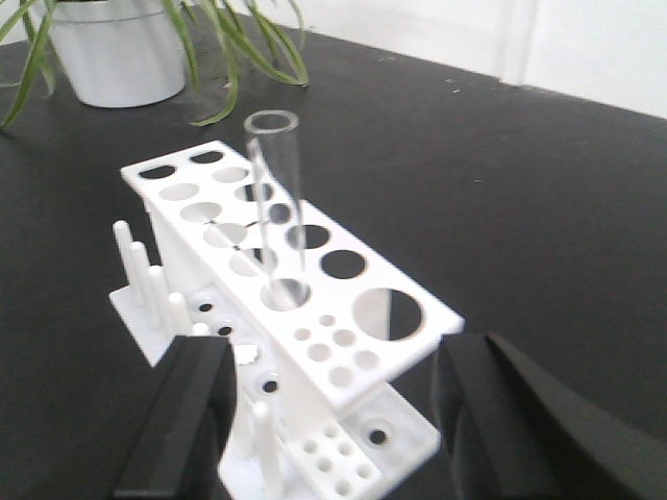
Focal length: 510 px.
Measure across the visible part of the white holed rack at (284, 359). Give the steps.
Real size ≈ 22.7 cm
Edge pixels: (114, 231), (421, 463)
Apparent size = √((421 − 114)² + (463 − 231)²) = 385 px
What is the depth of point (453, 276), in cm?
39.1
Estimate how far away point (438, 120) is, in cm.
63.2
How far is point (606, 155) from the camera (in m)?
0.55
